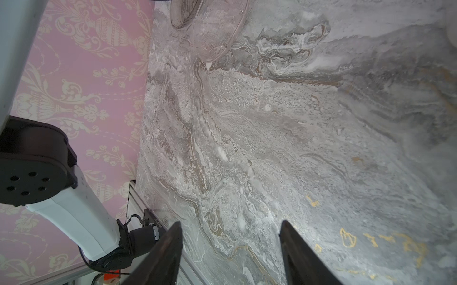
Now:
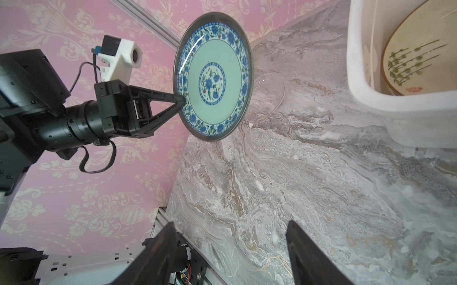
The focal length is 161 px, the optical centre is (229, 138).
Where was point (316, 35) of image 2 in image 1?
out of view
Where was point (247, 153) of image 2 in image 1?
[206, 109]
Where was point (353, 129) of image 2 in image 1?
[366, 43]
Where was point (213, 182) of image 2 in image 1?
[173, 150]
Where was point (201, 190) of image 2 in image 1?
[163, 161]
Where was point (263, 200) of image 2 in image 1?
[227, 173]
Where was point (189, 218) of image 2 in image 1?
[155, 194]
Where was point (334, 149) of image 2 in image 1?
[329, 87]
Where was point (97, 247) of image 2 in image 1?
[62, 233]
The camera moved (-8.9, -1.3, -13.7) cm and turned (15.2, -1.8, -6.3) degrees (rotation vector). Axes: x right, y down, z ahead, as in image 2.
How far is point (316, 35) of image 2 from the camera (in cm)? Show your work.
Match in image 1: out of view, so can't triangulate
Depth ≈ 43.2 cm
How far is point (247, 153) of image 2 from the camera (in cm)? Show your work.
Match in image 1: (206, 109)
Lens distortion: small
Corrected for the turn = (206, 109) rotated by (-15.2, 1.8, 6.3) degrees = (212, 150)
Parallax in x = 212 − 247 = -35 px
Pixels from centre = 212 − 229 = -17 px
Depth = (focal length × move right − pixels from centre × move ahead) ÷ parallax = (161 × (-8.9) − (-17) × (-13.7)) ÷ (-35) = (-1432.9 − 232.9) ÷ (-35) = -1665.8 ÷ (-35) = 47.6 cm
